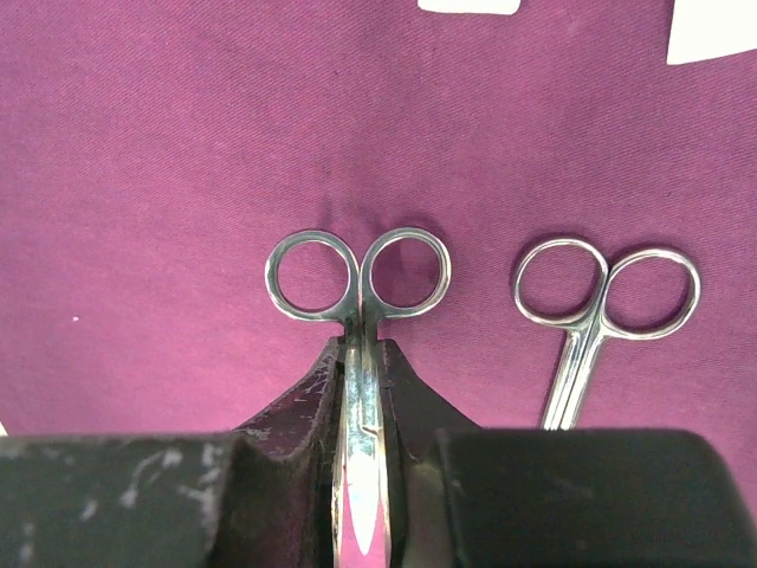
[request] Where is the purple cloth near (178, 135) left-right relative to the gripper fingers, and how far? In centimeters, please.
[reply] Left: 5.7 centimetres
[request] Question for the scene: gripper goes 1.8 centimetres ahead in its facing direction — is the purple cloth near (178, 135) still beyond it? Reply YES or NO.
[reply] YES
[request] In which lateral direction, left or right, does the scissors near (587, 326) sit relative to the gripper?
[reply] Right
